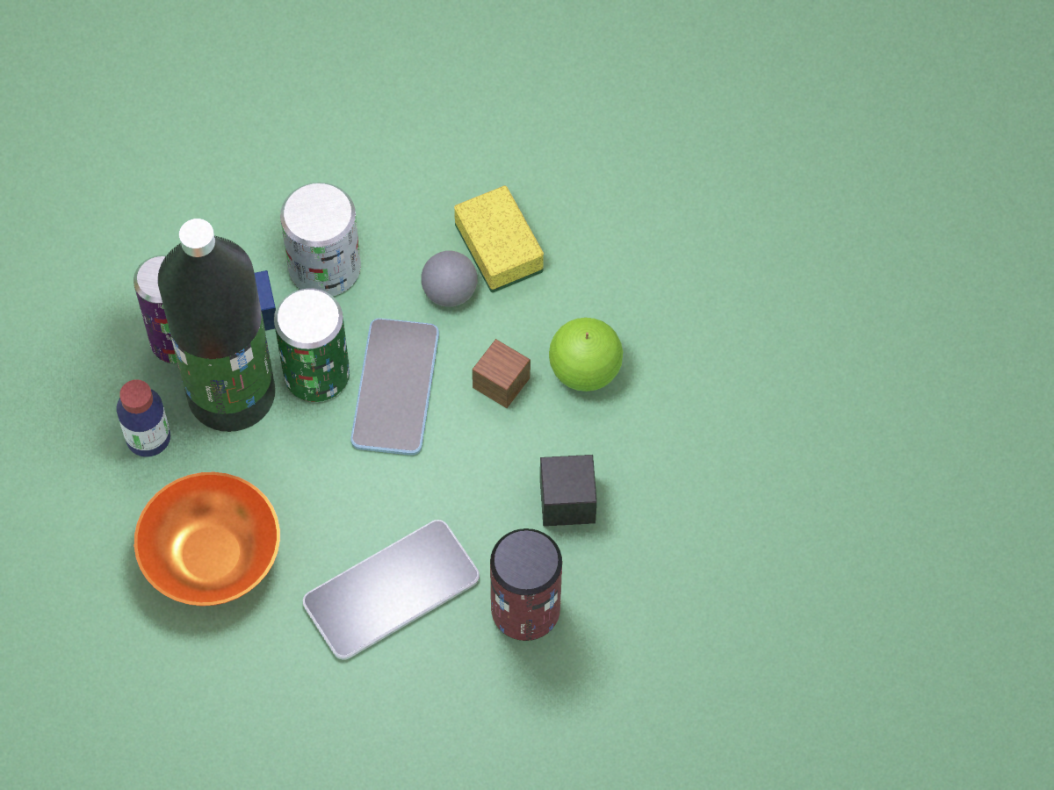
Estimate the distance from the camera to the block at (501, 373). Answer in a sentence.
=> The estimated depth of the block at (501, 373) from the camera is 2.48 metres.
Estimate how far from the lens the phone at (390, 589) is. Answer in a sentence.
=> The phone at (390, 589) lies at roughly 2.42 metres from the camera.
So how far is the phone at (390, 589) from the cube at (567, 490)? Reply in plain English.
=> Straight-line distance, the phone at (390, 589) to the cube at (567, 490): 0.19 metres.
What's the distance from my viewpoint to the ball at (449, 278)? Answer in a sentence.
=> Relative to the camera, the ball at (449, 278) sits at a depth of 2.52 metres.
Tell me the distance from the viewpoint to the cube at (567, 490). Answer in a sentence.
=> In camera coordinates, the cube at (567, 490) has a depth of 2.42 metres.
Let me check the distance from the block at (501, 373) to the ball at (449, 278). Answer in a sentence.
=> The real-world distance between the block at (501, 373) and the ball at (449, 278) is approximately 0.11 metres.
